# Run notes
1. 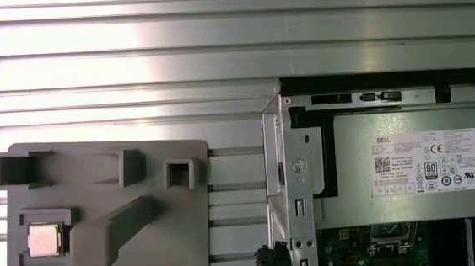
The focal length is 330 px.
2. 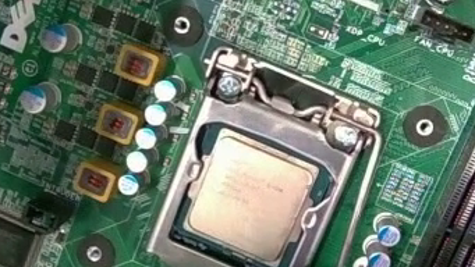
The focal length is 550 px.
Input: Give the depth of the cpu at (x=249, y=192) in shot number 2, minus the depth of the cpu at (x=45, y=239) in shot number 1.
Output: -191 mm
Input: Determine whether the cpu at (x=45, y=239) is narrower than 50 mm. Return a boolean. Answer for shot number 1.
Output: true
